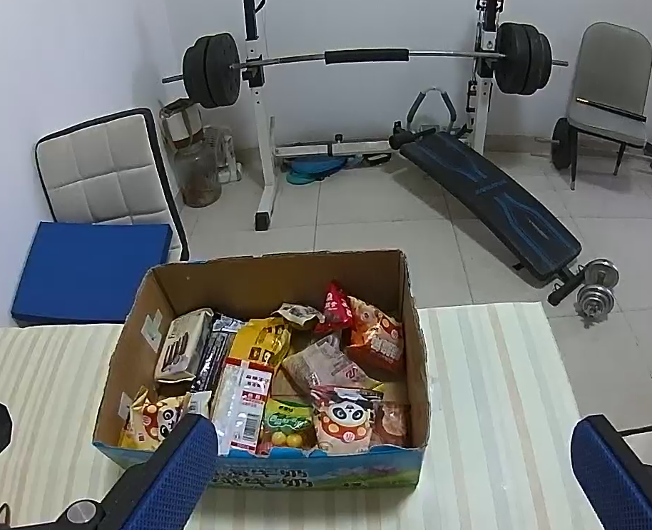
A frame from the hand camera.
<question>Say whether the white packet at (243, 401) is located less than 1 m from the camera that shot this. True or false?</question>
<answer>True.</answer>
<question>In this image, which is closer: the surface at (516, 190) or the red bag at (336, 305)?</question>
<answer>The red bag at (336, 305).</answer>
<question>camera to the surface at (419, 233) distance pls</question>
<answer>2.08 m.</answer>
